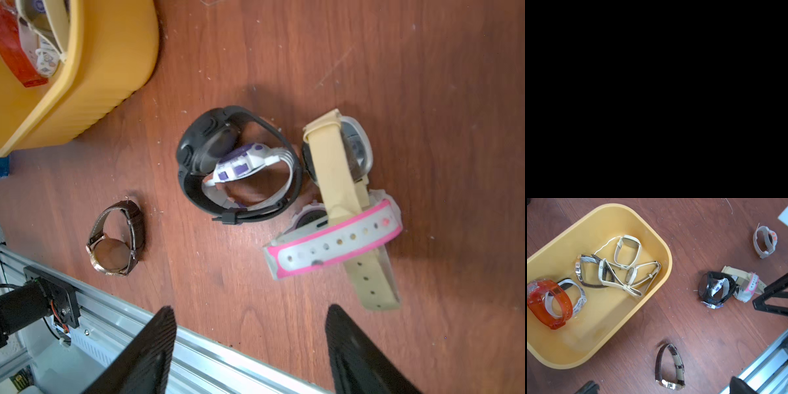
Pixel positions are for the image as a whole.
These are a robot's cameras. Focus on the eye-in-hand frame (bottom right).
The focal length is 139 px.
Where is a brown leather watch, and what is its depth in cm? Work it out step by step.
Pixel: (678, 363)
Opposite edges: (654, 367), (683, 365)
Apparent size = sqrt((683 - 654)^2 + (367 - 365)^2) = 29 px
Physical size ≈ 5.3 cm
Distance = focal length * physical size / apparent size = 139 * 5.3 / 29 = 25.4 cm
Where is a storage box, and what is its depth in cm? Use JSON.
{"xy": [603, 319], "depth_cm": 26.4}
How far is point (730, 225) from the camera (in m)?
0.334
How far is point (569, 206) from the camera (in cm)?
29.7
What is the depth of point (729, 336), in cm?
28.4
